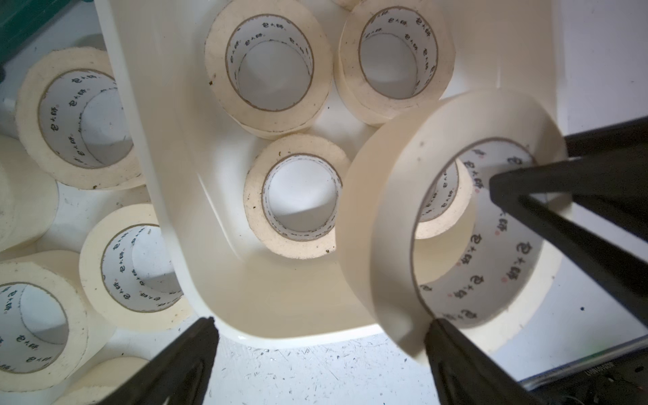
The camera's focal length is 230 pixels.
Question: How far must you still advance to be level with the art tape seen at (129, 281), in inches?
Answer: Still 4.3 in.

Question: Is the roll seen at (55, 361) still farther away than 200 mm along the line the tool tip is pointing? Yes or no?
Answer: No

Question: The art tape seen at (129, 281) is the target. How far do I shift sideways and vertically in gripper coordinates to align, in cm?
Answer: In the gripper's frame, pointing the fingers straight at the art tape seen at (129, 281) calls for a shift of 19.9 cm to the left and 8.6 cm down.

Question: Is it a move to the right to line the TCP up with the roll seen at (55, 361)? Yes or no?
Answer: No

